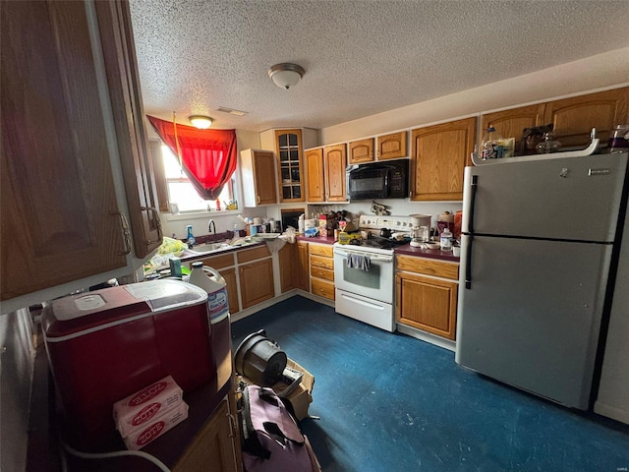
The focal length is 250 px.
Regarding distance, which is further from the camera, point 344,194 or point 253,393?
point 344,194

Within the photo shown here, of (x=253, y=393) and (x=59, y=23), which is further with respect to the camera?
(x=253, y=393)

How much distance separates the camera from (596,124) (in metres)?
1.69

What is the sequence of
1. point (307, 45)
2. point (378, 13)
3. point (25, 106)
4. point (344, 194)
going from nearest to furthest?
point (25, 106), point (378, 13), point (307, 45), point (344, 194)

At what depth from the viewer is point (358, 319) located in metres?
2.77

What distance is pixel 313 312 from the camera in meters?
3.08

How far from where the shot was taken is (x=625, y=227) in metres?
1.38

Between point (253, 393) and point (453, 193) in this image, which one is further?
point (453, 193)

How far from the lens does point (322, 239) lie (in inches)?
123

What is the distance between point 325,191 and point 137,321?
2.85m

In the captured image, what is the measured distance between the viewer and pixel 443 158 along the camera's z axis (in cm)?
232

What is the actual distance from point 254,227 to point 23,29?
121 inches

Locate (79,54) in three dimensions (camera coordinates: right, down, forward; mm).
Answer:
(-453, -349, 476)

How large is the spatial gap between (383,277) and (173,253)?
6.85 ft

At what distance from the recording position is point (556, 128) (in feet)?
5.97

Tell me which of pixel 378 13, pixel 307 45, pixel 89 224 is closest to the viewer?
pixel 89 224

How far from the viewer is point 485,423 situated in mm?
1557

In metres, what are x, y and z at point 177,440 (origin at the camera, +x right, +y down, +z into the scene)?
(-0.34, 0.50, 0.61)

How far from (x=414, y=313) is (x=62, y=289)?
8.09ft

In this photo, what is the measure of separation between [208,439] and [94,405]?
310 mm

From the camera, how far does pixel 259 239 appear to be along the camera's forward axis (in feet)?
10.4

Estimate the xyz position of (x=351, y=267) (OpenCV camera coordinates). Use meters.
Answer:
(0.40, 0.35, 2.72)

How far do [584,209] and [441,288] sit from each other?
1.06 m
